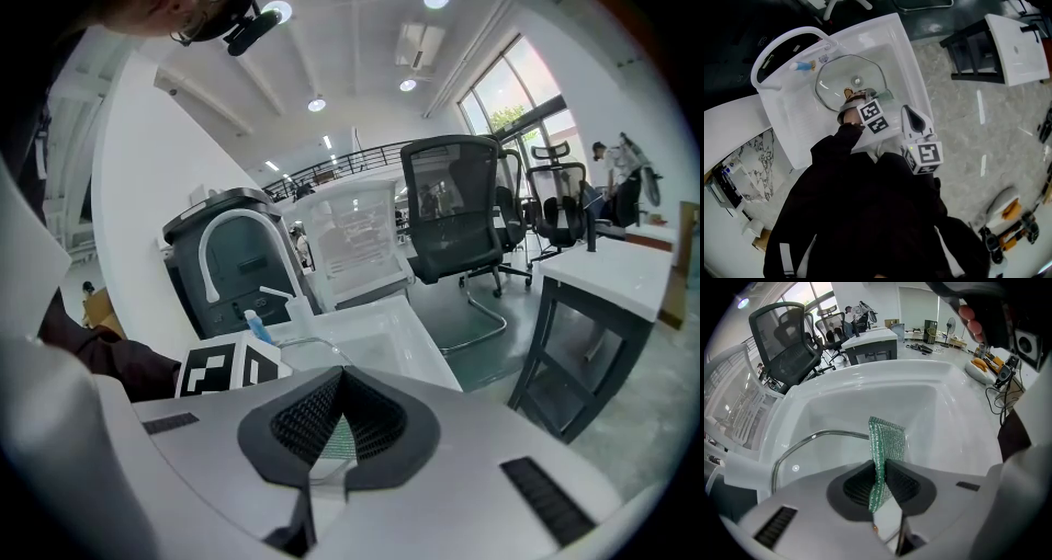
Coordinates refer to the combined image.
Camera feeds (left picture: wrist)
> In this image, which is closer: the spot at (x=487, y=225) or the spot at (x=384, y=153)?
The spot at (x=487, y=225) is the nearer one.
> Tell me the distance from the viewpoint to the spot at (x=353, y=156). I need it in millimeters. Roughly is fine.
4893 millimetres.
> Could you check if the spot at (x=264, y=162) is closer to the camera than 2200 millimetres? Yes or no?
no
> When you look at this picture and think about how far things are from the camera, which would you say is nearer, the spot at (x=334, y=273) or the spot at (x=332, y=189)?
The spot at (x=332, y=189) is closest.
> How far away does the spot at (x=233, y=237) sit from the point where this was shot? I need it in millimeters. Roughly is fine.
577 millimetres, roughly.
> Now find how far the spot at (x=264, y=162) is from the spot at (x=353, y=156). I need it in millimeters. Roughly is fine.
My estimate is 2968 millimetres.
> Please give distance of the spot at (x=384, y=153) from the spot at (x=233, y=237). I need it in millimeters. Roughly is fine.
Looks like 6096 millimetres.
